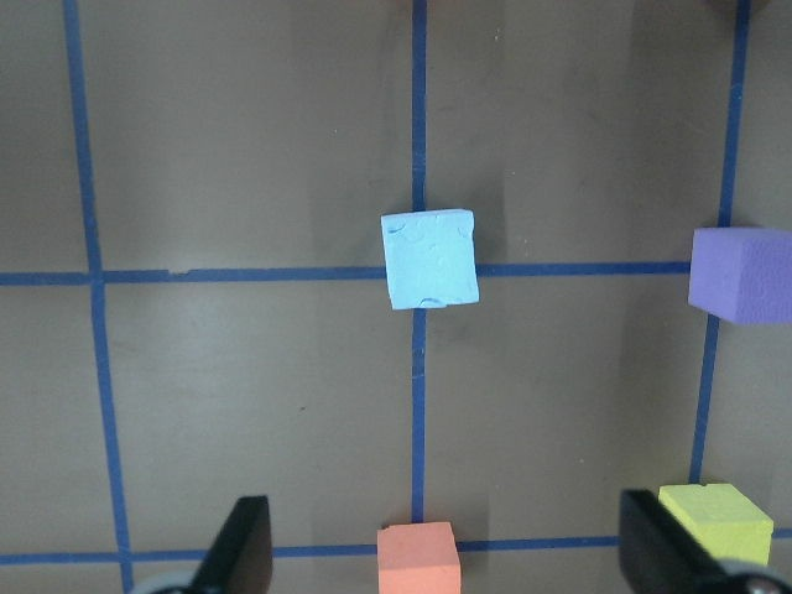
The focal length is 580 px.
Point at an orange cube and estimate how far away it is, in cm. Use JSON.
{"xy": [416, 553], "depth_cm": 44.5}
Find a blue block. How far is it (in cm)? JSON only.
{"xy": [430, 262], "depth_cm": 38.1}
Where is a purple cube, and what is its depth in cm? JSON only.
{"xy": [740, 266], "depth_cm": 39.1}
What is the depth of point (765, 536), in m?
0.44
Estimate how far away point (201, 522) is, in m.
0.48
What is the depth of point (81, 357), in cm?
44.5
